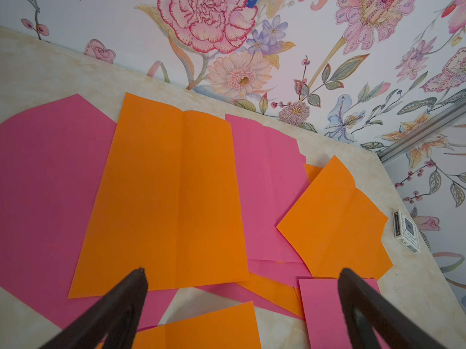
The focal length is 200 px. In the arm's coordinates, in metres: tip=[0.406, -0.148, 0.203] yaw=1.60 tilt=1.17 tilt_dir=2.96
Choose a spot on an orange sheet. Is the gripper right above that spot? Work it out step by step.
Orange sheet: pixel (164, 224)
Spot straight below the gripper: (171, 308)
Offset right in the picture ≈ -0.028 m
Offset up in the picture ≈ 0.092 m
Picture right, in the arm's axes = (cos(yaw), sin(yaw)) = (cos(1.60), sin(1.60)) = (-0.029, 1.000)
Picture up, in the arm's axes = (-sin(yaw), cos(yaw)) = (-1.000, -0.029)
Move = offset right × picture right + offset up × picture up = -0.028 × (-0.029, 1.000) + 0.092 × (-1.000, -0.029) = (-0.091, -0.031) m
Target = tip + move = (0.406, -0.148) + (-0.091, -0.031) = (0.315, -0.179) m
Length of the move = √((-0.091)² + (-0.031)²) = 0.096 m
Lined up (within 0.02 m)? 0.096 ≥ 0.02, so no
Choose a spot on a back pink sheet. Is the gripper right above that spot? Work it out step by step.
Back pink sheet: pixel (36, 160)
Spot straight below the gripper: (171, 308)
Offset right in the picture ≈ -0.194 m
Offset up in the picture ≈ 0.140 m
Picture right, in the arm's axes = (cos(yaw), sin(yaw)) = (cos(1.60), sin(1.60)) = (-0.029, 1.000)
Picture up, in the arm's axes = (-sin(yaw), cos(yaw)) = (-1.000, -0.029)
Move = offset right × picture right + offset up × picture up = -0.194 × (-0.029, 1.000) + 0.140 × (-1.000, -0.029) = (-0.134, -0.198) m
Target = tip + move = (0.406, -0.148) + (-0.134, -0.198) = (0.272, -0.346) m
Length of the move = √((-0.134)² + (-0.198)²) = 0.239 m
Lined up (within 0.02 m)? 0.239 ≥ 0.02, so no
